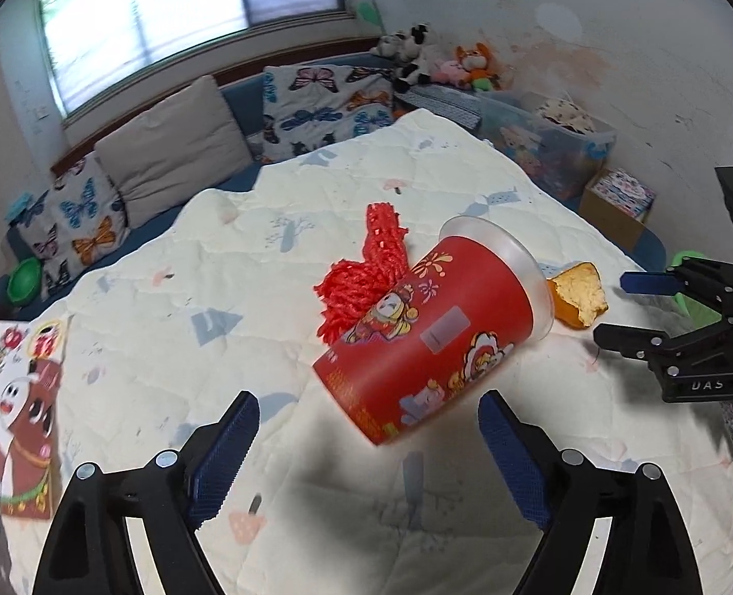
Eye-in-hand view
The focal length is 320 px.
Input: Which is at less depth: point (x=242, y=102) or point (x=410, y=198)?
A. point (x=410, y=198)
B. point (x=242, y=102)
Output: A
Input: Looking at this photo, what's the depth of point (x=361, y=357)?
A. 0.277m
B. 0.560m
C. 0.136m
D. 0.067m
Output: C
Input: Depth-wise, which is further back, point (x=551, y=287) or point (x=313, y=508)?
A. point (x=551, y=287)
B. point (x=313, y=508)
Output: A
Input: what is distance of point (x=407, y=162) to the camera
A. 0.533m
B. 0.373m
Output: B
Input: Guess how far point (x=142, y=464) is from the lens.
A. 0.051m
B. 0.163m
C. 0.293m
D. 0.091m
Output: B
Input: Please determine how far apart point (x=313, y=508) and point (x=142, y=464) are.
A. 0.218m
B. 0.136m
Output: B
